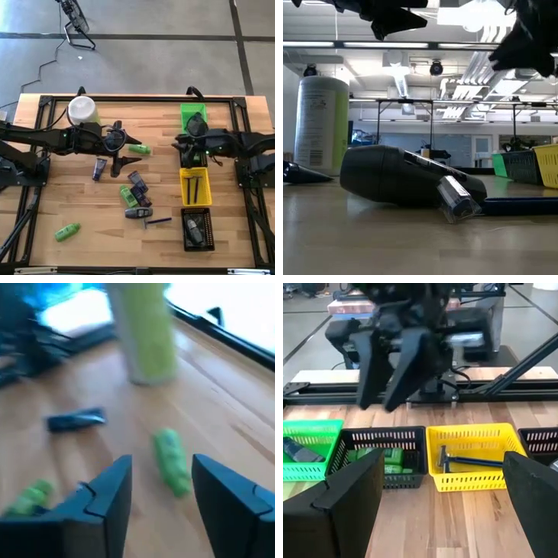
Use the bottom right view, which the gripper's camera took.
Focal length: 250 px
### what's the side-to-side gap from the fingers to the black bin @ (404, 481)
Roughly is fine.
Left: 4cm.

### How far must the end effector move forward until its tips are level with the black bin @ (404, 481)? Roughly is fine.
~24cm.

